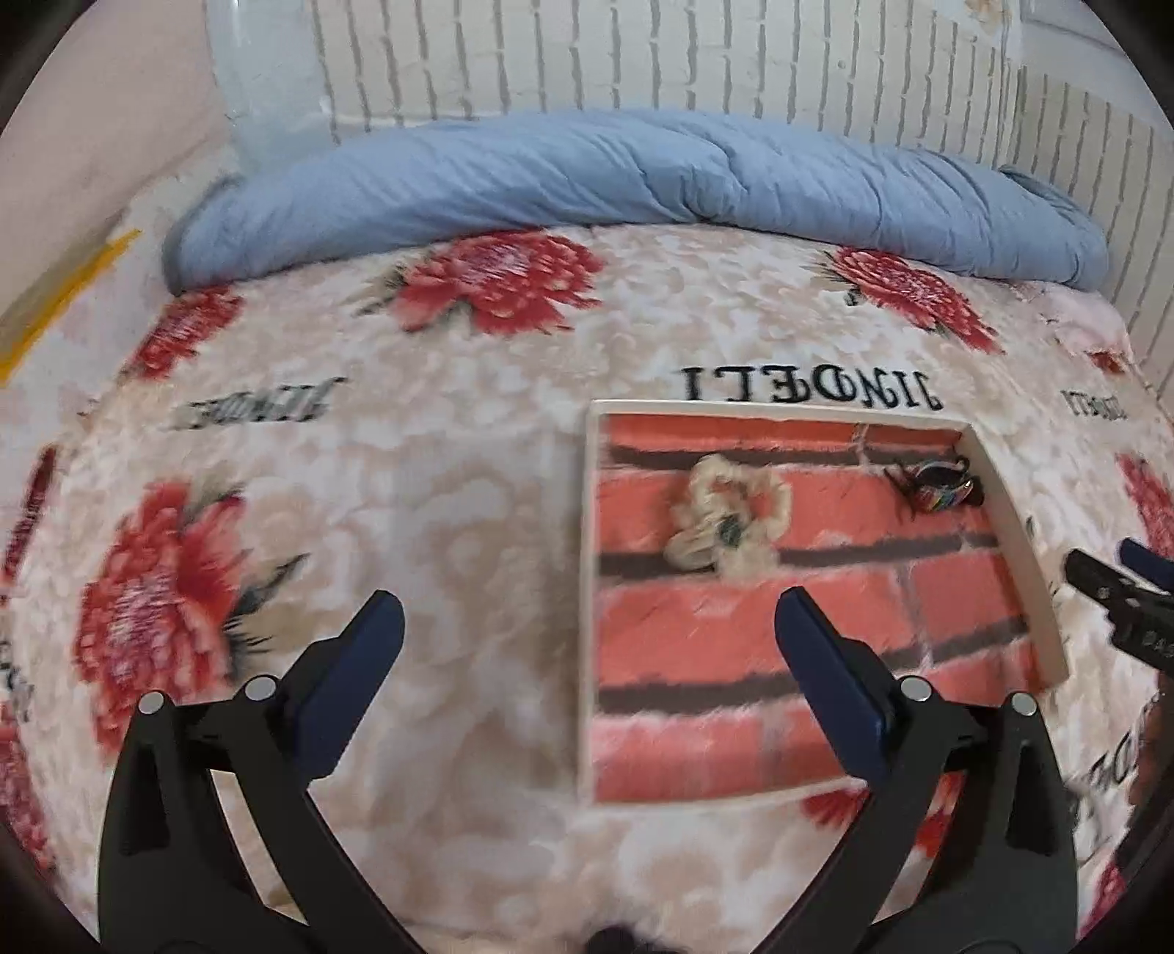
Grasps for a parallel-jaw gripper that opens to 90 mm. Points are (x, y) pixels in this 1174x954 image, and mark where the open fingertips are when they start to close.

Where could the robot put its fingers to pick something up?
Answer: [[667, 493], [794, 545]]

